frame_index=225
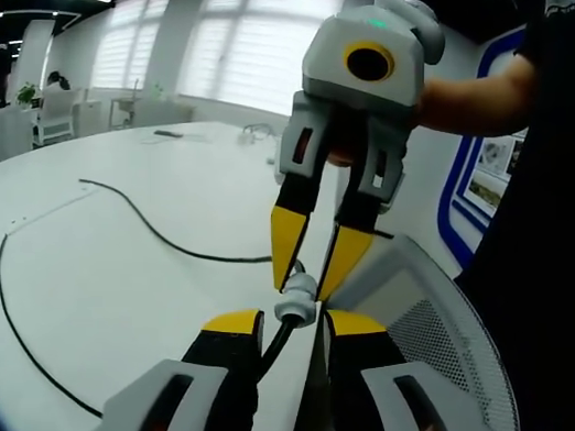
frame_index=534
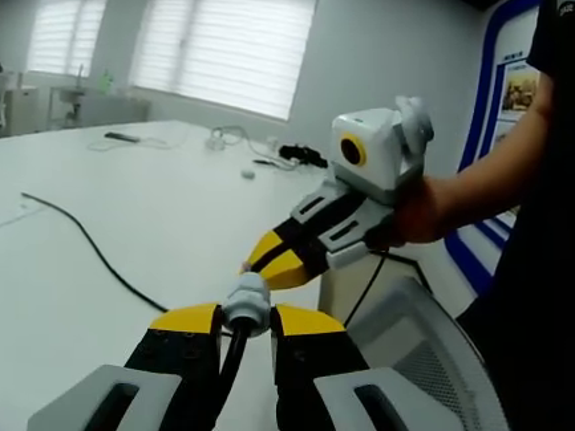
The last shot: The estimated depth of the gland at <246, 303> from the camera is 11.7 centimetres.
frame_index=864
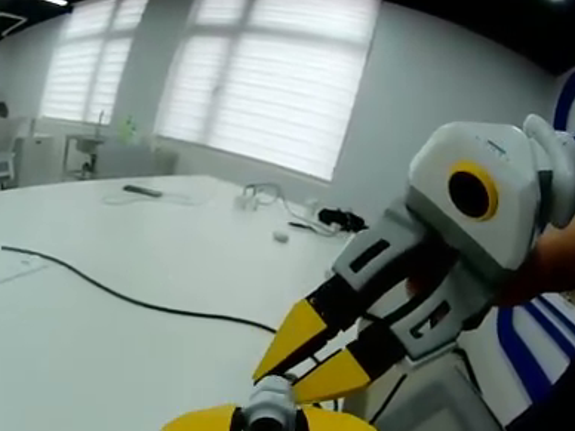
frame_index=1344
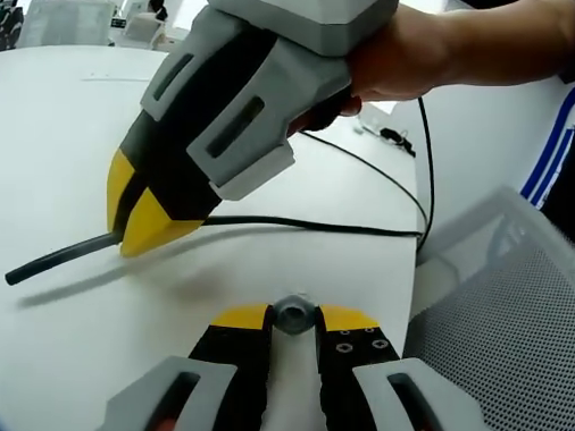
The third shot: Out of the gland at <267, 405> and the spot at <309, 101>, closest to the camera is the gland at <267, 405>.
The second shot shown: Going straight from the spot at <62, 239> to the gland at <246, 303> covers 46.1 centimetres.
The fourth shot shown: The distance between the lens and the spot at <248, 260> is 16.5 centimetres.
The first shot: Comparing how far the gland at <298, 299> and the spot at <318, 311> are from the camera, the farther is the spot at <318, 311>.
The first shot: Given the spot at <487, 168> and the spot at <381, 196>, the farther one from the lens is the spot at <487, 168>.
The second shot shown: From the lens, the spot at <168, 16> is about 214.6 centimetres away.
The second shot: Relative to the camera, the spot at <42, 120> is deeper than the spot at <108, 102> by 102.1 centimetres.
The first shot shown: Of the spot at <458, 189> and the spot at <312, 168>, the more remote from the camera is the spot at <458, 189>.
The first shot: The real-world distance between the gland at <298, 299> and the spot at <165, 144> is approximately 105.1 centimetres.
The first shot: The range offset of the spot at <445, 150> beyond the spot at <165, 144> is 99.6 centimetres.
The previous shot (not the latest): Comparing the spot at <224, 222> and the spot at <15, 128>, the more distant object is the spot at <15, 128>.
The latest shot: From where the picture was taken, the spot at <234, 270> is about 15.3 centimetres away.
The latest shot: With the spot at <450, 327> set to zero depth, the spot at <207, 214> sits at -8.0 centimetres.
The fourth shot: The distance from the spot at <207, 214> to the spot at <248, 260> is 7.6 centimetres.
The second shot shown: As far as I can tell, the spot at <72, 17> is 221.8 centimetres from the camera.
